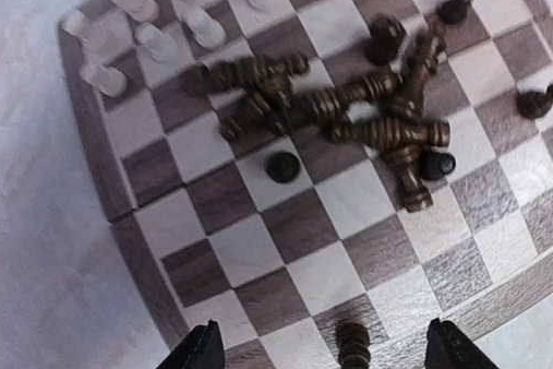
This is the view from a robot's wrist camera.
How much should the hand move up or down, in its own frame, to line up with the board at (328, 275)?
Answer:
5.0 cm down
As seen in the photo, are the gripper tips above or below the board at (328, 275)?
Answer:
below
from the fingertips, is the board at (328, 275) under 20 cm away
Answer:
yes
